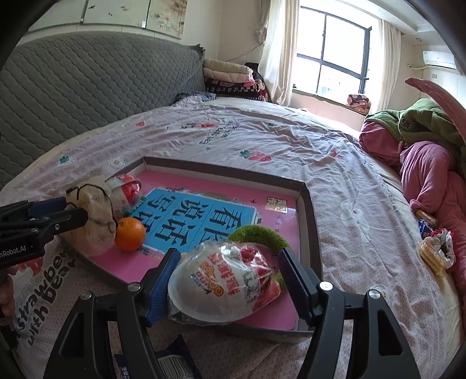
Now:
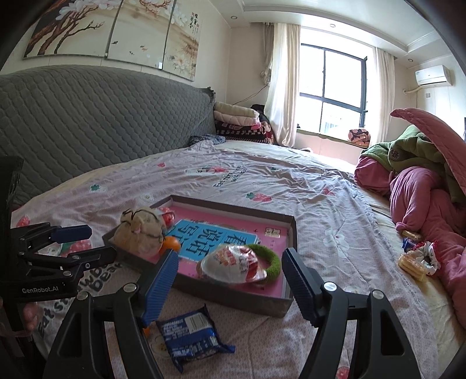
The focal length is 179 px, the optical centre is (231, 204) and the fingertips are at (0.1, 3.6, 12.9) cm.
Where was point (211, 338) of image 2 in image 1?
out of view
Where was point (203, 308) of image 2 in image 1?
[177, 343]
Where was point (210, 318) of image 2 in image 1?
[189, 357]
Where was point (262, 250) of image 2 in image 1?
[265, 236]
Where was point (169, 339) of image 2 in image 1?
out of view
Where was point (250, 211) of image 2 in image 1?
[245, 174]
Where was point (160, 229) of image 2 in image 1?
[111, 212]
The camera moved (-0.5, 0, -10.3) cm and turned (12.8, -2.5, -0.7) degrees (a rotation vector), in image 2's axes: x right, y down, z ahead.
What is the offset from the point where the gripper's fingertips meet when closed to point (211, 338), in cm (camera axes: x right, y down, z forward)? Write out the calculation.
Same point in image 1: out of view, so can't triangulate
Depth ≈ 13.5 cm
Right of the camera ≈ -1.9 cm
Down from the camera ≈ 12.8 cm
From the fingertips = (right, down, depth) - fingertips = (-1.9, 12.8, 13.5) - (0.1, 3.6, 12.9) = (-2.0, 9.2, 0.6) cm
Would closing now pinch that exact spot? no
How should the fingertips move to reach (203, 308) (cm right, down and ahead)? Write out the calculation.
Same point in image 1: (177, 343)
Lens distortion: too large to triangulate
Depth ≈ 17.7 cm
Right of the camera ≈ -3.2 cm
Down from the camera ≈ 11.9 cm
From the fingertips = (right, down, depth) - fingertips = (-3.2, 11.9, 17.7) - (0.1, 3.6, 12.9) = (-3.3, 8.3, 4.8) cm
Would closing now pinch that exact spot? no
